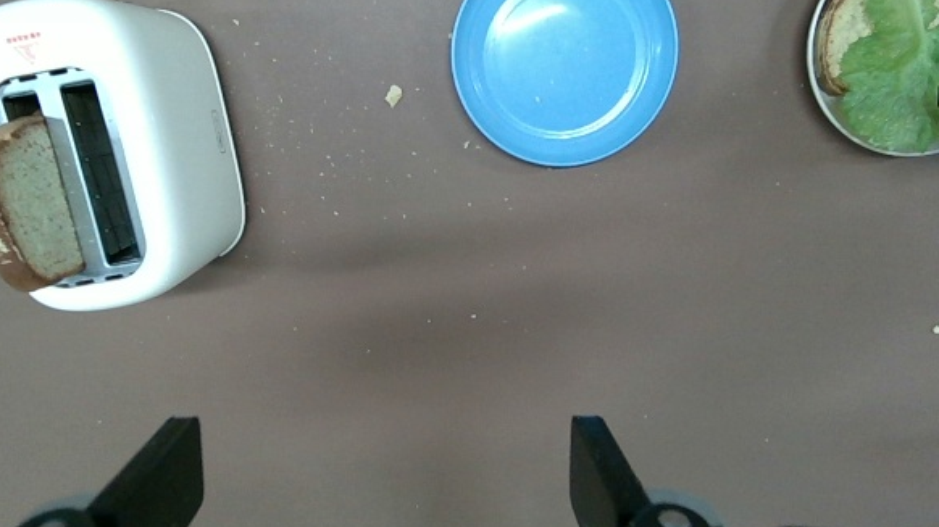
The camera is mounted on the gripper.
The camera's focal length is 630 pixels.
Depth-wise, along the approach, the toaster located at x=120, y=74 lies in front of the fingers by 26.7 centimetres.
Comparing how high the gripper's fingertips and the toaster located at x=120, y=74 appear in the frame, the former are lower.
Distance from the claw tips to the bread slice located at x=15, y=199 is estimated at 33.2 centimetres.
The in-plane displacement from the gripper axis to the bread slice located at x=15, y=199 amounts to 24.4 centimetres left and 4.0 centimetres up.
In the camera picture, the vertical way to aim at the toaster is up.
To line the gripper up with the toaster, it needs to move 19.8 centimetres left.
